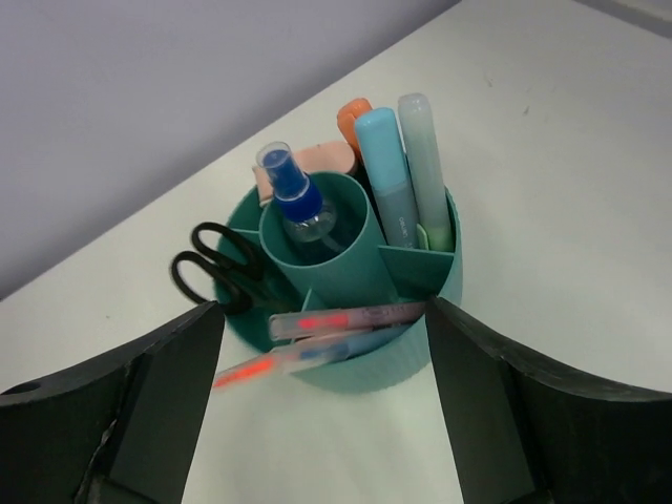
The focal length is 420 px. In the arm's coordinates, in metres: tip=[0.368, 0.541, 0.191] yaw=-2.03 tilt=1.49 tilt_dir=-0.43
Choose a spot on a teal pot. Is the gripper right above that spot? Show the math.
Teal pot: at (368, 370)
Going straight down, the gripper lands at: (362, 367)
Offset right in the image: about 0.000 m
Offset up in the image: about 0.002 m
Image right, in the arm's axes = (cos(yaw), sin(yaw)) = (cos(-2.03), sin(-2.03)) = (-0.443, -0.896)
Image up, in the arm's axes = (-sin(yaw), cos(yaw)) = (0.896, -0.443)
Move = offset right * image right + offset up * image up = 0.000 * (-0.443, -0.896) + 0.002 * (0.896, -0.443) = (0.002, -0.001) m
New position = tip + move = (0.368, 0.541) + (0.002, -0.001) = (0.370, 0.540) m
Distance to move = sqrt(0.002^2 + (-0.001)^2) = 0.002 m
Lined up (within 0.02 m)? 0.002 < 0.02, so yes
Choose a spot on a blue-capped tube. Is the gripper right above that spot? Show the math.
Blue-capped tube: at (294, 200)
Going straight down, the gripper lands at: (362, 367)
Offset right in the image: about -0.022 m
Offset up in the image: about 0.072 m
Image right, in the arm's axes = (cos(yaw), sin(yaw)) = (cos(-2.03), sin(-2.03)) = (-0.443, -0.896)
Image up, in the arm's axes = (-sin(yaw), cos(yaw)) = (0.896, -0.443)
Move = offset right * image right + offset up * image up = -0.022 * (-0.443, -0.896) + 0.072 * (0.896, -0.443) = (0.074, -0.012) m
New position = tip + move = (0.368, 0.541) + (0.074, -0.012) = (0.442, 0.529) m
Distance to move = sqrt(0.074^2 + (-0.012)^2) = 0.075 m
Lined up (within 0.02 m)? 0.075 >= 0.02, so no
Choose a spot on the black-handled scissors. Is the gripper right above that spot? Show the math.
Black-handled scissors: at (221, 268)
Going straight down, the gripper lands at: (362, 367)
Offset right in the image: about -0.078 m
Offset up in the image: about 0.060 m
Image right, in the arm's axes = (cos(yaw), sin(yaw)) = (cos(-2.03), sin(-2.03)) = (-0.443, -0.896)
Image up, in the arm's axes = (-sin(yaw), cos(yaw)) = (0.896, -0.443)
Move = offset right * image right + offset up * image up = -0.078 * (-0.443, -0.896) + 0.060 * (0.896, -0.443) = (0.088, 0.043) m
New position = tip + move = (0.368, 0.541) + (0.088, 0.043) = (0.456, 0.584) m
Distance to move = sqrt(0.088^2 + 0.043^2) = 0.098 m
Lined up (within 0.02 m)? 0.098 >= 0.02, so no
